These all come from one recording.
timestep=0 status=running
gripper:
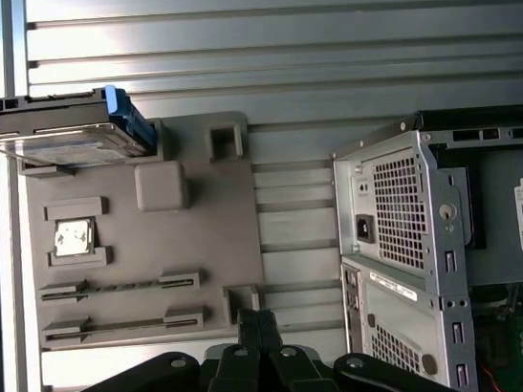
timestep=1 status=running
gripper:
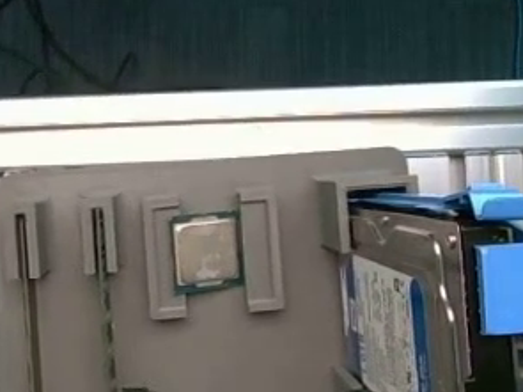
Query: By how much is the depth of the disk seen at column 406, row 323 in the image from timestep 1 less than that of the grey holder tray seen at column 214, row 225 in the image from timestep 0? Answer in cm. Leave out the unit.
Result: 11.1
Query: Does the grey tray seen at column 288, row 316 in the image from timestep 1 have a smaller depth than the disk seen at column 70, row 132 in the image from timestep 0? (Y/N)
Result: N.
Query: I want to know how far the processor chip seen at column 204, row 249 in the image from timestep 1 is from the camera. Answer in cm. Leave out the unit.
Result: 33.9
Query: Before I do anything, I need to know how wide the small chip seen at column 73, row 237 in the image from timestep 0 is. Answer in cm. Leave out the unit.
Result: 3.5
